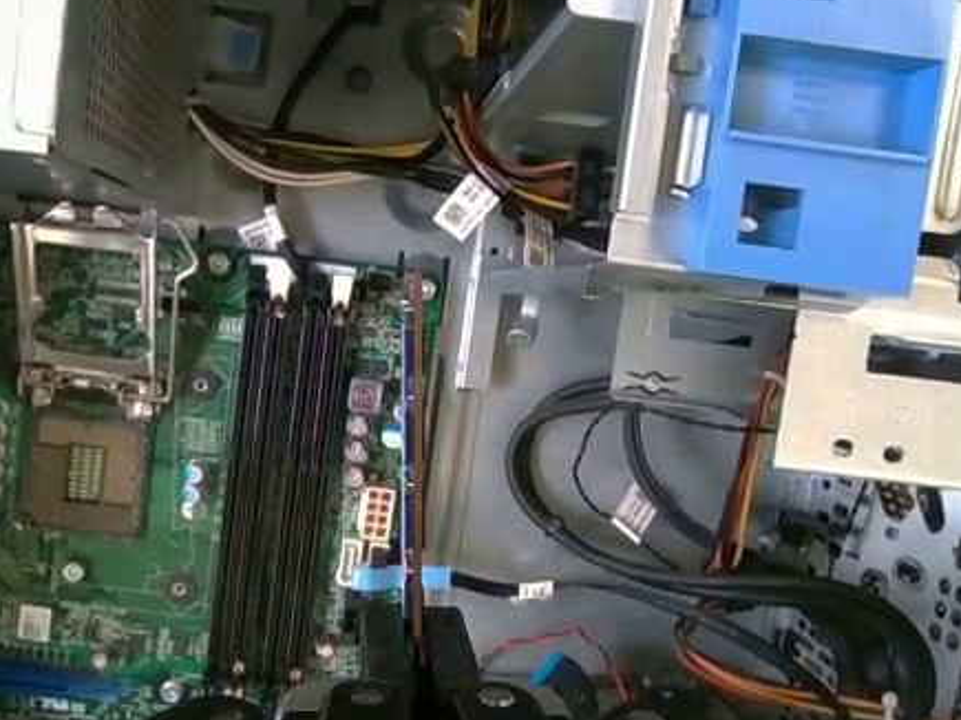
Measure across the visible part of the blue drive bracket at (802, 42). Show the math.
Real size ≈ 4.5 cm
Endpoints: (688, 23), (947, 66)
Size in the image = √((947 − 688)² + (66 − 23)²) = 263 px
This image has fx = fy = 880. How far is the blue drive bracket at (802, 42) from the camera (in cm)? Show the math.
Depth = focal length × real size / size in the image = 880 × 4.5 / 263 = 15.1 cm
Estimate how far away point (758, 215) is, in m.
0.159
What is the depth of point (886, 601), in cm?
26.2
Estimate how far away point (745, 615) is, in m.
0.334
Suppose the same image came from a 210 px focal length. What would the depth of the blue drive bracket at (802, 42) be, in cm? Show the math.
Depth = focal length × real size / size in the image = 210 × 4.5 / 263 = 3.6 cm
